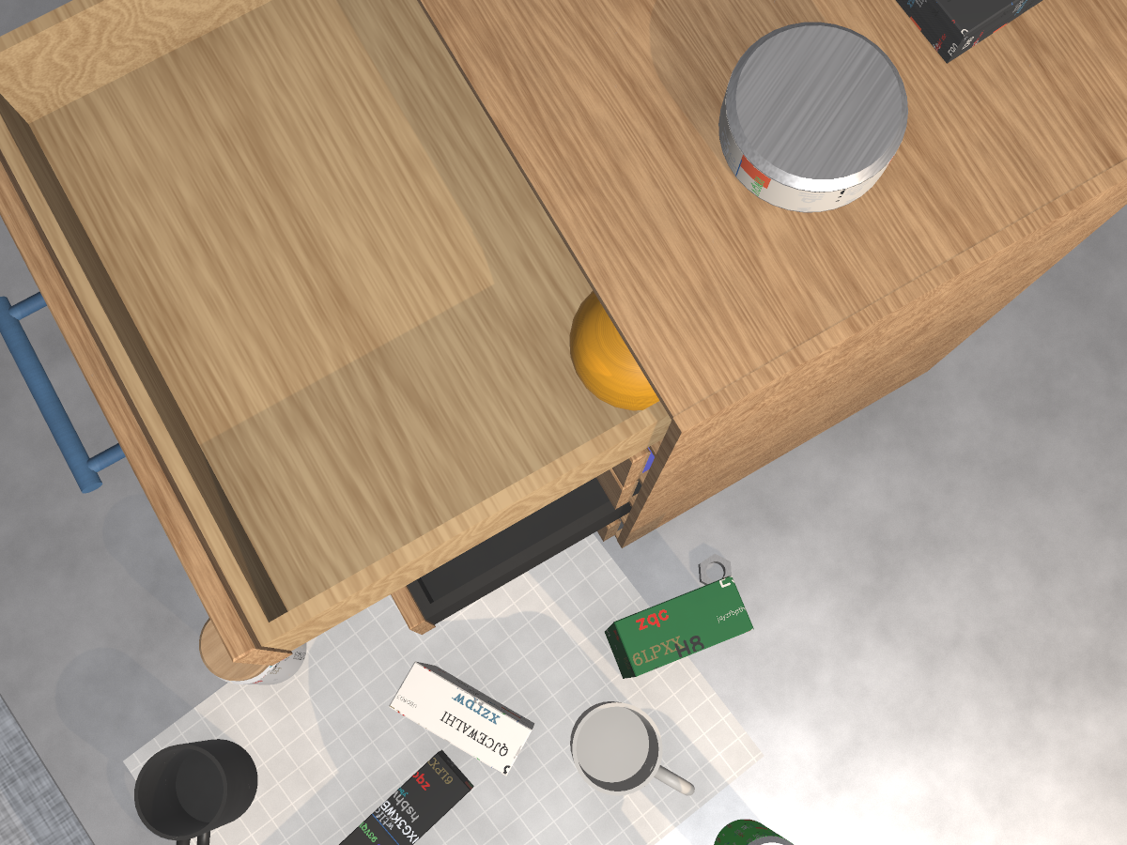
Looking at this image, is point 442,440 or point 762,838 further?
point 762,838

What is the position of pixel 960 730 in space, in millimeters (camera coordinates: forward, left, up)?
(1074, -329, -256)

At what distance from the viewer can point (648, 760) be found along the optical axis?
1038 millimetres

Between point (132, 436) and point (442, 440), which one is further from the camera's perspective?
point (442, 440)

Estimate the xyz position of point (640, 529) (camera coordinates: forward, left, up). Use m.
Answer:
(1.010, -0.060, -0.083)

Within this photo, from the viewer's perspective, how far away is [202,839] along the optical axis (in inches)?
40.22

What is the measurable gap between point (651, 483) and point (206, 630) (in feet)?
1.27

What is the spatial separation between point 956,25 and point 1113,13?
0.316ft

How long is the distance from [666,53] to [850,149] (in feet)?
0.36

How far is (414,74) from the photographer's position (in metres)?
0.74

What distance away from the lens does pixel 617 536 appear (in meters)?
1.09

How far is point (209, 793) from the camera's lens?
1053 millimetres

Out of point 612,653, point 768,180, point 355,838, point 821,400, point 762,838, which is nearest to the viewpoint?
point 768,180

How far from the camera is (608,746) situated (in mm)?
1063

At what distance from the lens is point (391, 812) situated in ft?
3.32

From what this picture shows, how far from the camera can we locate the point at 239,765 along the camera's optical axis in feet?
3.31

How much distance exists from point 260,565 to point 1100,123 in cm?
47.8
